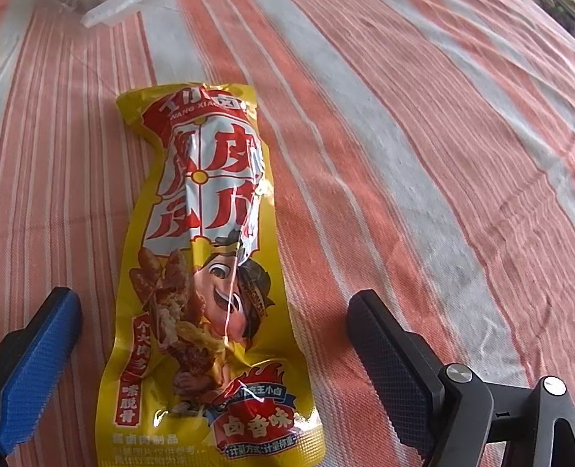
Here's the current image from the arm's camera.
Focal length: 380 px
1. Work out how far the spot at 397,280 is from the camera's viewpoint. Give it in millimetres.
134
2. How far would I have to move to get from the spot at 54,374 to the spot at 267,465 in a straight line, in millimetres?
63
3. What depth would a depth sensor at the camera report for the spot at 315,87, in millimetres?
183
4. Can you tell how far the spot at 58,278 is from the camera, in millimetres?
113
